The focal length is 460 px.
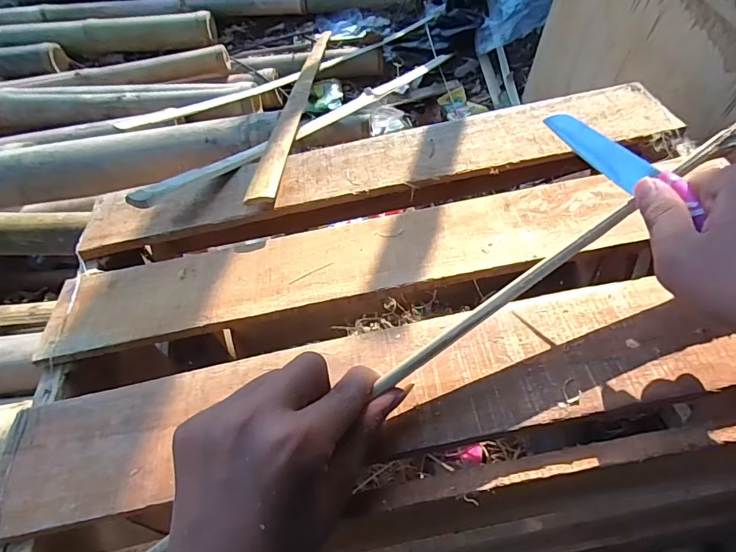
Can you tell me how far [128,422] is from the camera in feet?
1.02

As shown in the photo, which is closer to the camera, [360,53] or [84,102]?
[84,102]

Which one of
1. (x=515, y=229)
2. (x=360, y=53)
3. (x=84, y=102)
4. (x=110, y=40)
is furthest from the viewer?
(x=110, y=40)

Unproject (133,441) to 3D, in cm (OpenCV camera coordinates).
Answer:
(-15.0, 10.6, 29.9)

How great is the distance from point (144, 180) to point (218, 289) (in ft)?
1.02

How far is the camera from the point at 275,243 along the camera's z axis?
0.41 meters

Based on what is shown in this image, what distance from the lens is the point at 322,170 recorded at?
1.516 ft

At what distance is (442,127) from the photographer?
0.48 m

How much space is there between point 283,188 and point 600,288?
29.3 cm

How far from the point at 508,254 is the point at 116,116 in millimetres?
857

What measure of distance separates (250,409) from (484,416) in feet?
0.46

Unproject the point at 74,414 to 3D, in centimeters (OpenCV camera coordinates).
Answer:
(-19.9, 9.4, 31.8)

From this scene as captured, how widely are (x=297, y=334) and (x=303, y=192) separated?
12.55 inches

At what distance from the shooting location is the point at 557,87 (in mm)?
834

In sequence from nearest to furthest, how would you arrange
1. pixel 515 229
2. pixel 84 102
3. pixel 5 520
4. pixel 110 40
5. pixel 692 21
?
1. pixel 5 520
2. pixel 515 229
3. pixel 692 21
4. pixel 84 102
5. pixel 110 40

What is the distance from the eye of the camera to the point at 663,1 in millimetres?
559

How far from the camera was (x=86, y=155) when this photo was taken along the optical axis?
1.963 ft

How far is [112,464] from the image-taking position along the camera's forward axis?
29.3 cm

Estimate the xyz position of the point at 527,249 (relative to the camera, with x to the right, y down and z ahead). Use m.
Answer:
(0.125, -0.021, 0.356)

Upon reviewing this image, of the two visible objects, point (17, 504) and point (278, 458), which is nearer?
point (278, 458)

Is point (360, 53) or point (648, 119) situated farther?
point (360, 53)

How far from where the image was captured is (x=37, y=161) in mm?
605

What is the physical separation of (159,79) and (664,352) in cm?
110.0
